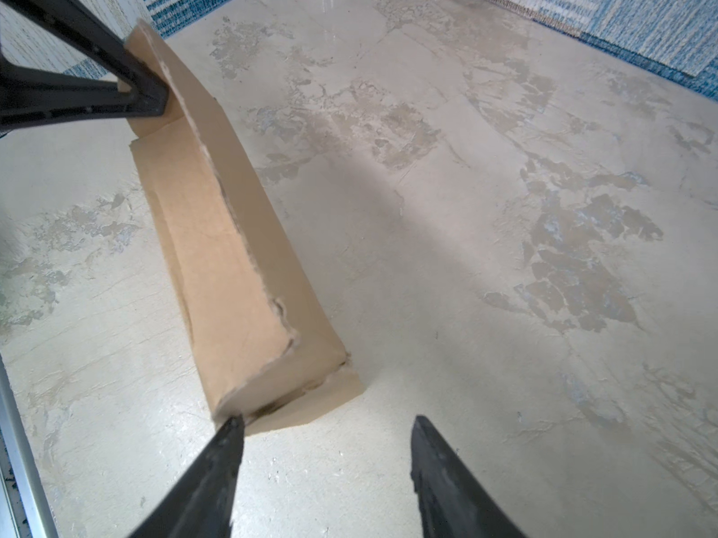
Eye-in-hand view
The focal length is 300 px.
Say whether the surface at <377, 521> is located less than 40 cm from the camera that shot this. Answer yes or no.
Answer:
Yes.
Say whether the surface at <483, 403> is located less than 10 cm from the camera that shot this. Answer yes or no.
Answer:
No.
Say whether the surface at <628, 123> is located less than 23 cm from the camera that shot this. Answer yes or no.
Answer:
No.
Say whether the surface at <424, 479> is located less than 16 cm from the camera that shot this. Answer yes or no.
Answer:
Yes.
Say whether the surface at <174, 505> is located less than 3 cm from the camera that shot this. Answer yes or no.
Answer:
No.
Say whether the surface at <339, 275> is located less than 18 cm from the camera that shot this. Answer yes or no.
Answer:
No.
